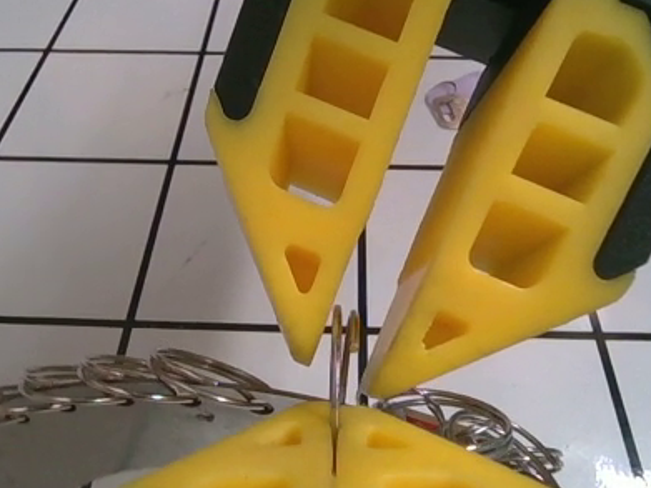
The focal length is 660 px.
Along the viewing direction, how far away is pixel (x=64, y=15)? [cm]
Roughly 43.9 centimetres.

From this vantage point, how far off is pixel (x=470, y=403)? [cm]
25.4 centimetres from the camera.

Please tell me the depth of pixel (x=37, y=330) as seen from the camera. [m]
0.282 metres.

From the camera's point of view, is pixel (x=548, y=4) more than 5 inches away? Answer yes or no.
no

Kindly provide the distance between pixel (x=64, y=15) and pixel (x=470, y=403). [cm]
Estimated: 36.9 centimetres.

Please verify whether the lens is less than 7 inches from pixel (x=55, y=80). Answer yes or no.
no

